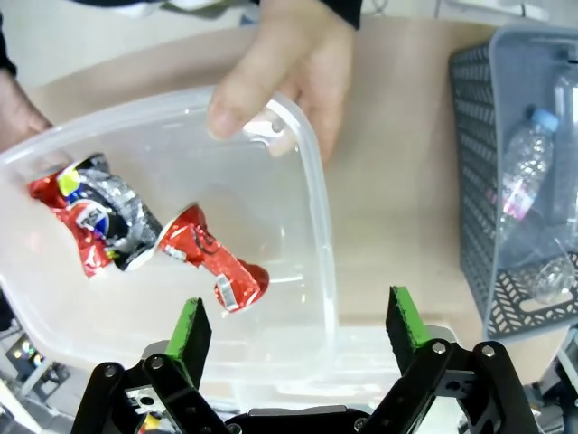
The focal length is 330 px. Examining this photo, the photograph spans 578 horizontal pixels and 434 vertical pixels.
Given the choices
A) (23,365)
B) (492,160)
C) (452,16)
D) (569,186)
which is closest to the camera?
(492,160)

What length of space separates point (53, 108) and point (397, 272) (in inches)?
21.15

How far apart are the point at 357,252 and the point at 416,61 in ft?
0.77

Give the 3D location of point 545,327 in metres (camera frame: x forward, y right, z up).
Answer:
(0.274, 0.284, -0.115)

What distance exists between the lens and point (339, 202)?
14.92 inches

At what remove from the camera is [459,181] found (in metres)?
0.35

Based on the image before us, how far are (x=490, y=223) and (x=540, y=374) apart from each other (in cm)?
48.7

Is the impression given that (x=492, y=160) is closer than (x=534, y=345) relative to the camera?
Yes

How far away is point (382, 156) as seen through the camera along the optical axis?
1.148 feet

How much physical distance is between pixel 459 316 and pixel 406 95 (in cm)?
31.9

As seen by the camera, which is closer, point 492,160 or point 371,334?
point 492,160

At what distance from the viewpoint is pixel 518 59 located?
274mm

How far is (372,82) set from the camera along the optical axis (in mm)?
318

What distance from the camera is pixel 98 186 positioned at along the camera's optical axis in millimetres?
251

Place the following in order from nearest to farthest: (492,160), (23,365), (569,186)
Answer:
(492,160)
(569,186)
(23,365)

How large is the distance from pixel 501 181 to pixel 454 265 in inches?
7.71

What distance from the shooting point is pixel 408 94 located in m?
0.32

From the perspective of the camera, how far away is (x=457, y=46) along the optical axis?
285 mm

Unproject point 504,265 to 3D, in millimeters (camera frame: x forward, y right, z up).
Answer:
(378, 291, -56)

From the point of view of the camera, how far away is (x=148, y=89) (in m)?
0.35

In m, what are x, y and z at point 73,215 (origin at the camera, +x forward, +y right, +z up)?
(0.256, -0.196, 0.007)

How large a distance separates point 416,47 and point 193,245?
11.54 inches

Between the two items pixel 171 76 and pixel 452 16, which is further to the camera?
pixel 171 76
